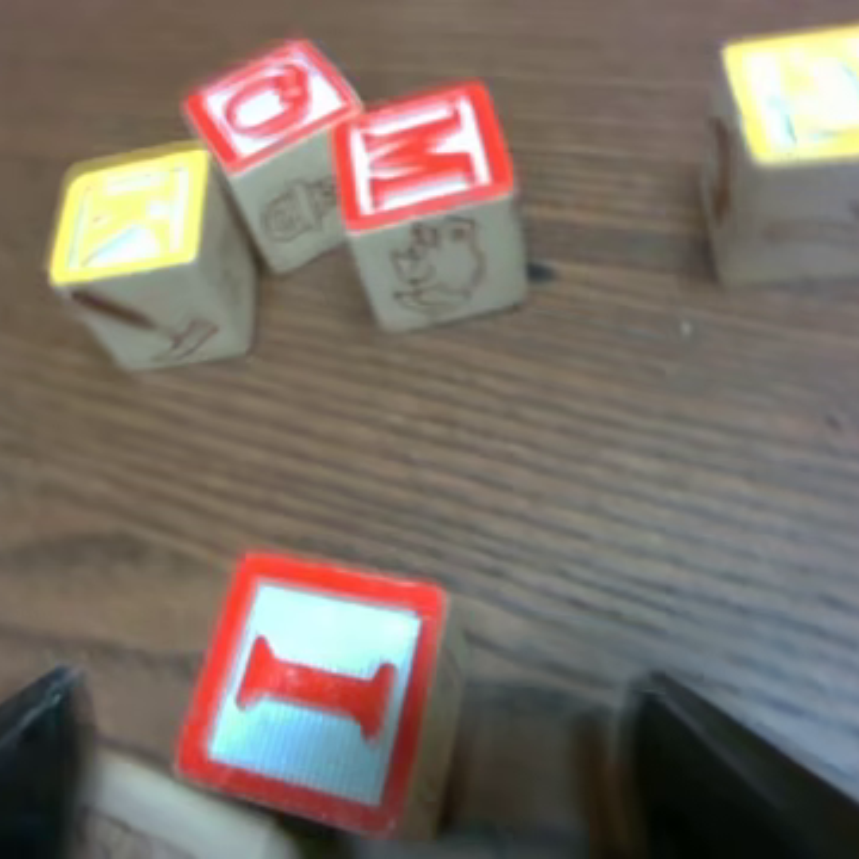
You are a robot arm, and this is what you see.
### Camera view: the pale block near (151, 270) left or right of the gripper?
left

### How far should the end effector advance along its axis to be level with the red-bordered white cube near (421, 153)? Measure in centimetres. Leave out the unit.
7.3

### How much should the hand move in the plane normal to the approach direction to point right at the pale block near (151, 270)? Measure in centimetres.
left 3.7, up 3.9

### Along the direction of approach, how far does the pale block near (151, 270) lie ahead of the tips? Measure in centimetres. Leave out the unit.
6.6

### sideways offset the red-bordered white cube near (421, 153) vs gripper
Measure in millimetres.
right 12

